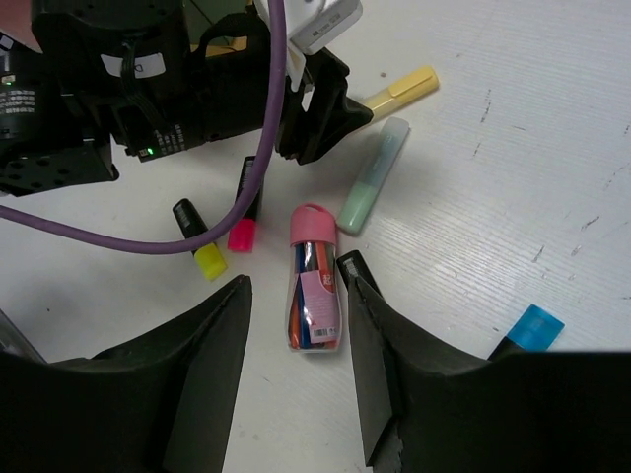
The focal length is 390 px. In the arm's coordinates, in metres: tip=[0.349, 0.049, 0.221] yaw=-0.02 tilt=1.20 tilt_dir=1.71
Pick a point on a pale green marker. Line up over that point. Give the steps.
Pale green marker: pixel (369, 182)
Where the gripper would land: (398, 324)
Gap right in the picture ≈ -0.018 m
Gap up in the picture ≈ 0.128 m
Picture right, in the arm's axes = (cos(yaw), sin(yaw)) = (cos(-0.02), sin(-0.02)) = (1.000, -0.020)
Picture up, in the arm's axes = (-sin(yaw), cos(yaw)) = (0.020, 1.000)
Move = gap right * picture right + gap up * picture up = -0.018 * (1.000, -0.020) + 0.128 * (0.020, 1.000) = (-0.015, 0.128) m
Goal = tip + move = (0.349, 0.049) + (-0.015, 0.128) = (0.334, 0.177) m
Distance to move = sqrt((-0.015)^2 + 0.128^2) = 0.129 m
Lined up to begin with (within 0.02 m)? 0.129 >= 0.02, so no
